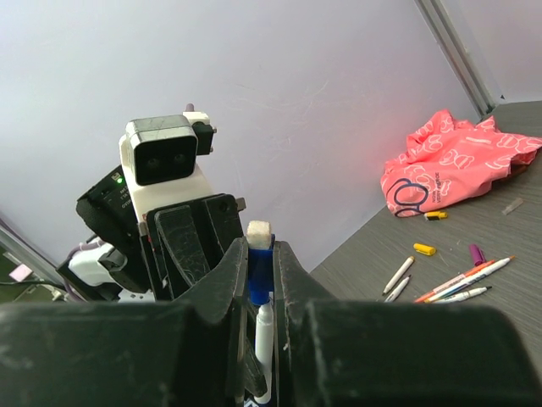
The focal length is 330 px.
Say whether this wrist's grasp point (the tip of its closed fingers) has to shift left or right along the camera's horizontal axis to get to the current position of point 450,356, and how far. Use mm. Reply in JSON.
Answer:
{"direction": "right", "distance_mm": 19}

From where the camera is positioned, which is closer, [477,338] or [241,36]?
[477,338]

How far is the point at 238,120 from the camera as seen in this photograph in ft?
2.40

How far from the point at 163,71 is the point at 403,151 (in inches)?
23.21

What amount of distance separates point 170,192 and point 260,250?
0.13 m

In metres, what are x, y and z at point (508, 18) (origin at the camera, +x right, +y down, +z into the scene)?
(0.470, -0.367, 0.640)

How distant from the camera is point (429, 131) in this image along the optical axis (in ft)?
2.47

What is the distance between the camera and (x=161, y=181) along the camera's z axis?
0.783 feet

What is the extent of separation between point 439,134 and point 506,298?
0.37 metres

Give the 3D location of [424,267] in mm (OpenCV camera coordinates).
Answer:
(265, 101, 554)

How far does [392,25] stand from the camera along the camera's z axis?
2.449ft

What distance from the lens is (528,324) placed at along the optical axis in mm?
384

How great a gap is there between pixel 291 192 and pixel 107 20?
51.7cm

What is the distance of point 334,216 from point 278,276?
0.75 m

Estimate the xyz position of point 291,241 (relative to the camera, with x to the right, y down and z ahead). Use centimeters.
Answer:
(6.2, 8.3, 82.2)

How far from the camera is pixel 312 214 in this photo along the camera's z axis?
0.82m

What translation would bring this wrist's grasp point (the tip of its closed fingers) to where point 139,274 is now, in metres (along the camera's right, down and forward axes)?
(-0.127, 0.050, 0.187)

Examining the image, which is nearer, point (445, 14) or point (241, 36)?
point (241, 36)

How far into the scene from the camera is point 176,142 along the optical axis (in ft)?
0.72

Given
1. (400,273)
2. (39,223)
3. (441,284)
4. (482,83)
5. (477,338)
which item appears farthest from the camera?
(482,83)

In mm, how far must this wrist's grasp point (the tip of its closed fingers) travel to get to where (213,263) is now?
83

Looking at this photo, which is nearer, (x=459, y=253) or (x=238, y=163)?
(x=459, y=253)

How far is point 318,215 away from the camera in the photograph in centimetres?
82.0

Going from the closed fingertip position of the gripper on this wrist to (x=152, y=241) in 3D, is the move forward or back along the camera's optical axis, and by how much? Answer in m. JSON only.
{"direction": "forward", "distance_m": 0.072}

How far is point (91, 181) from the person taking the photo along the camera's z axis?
2.295ft

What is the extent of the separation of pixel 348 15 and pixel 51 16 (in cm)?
59.6

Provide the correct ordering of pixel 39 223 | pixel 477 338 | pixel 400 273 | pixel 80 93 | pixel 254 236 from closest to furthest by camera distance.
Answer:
pixel 477 338
pixel 254 236
pixel 400 273
pixel 80 93
pixel 39 223
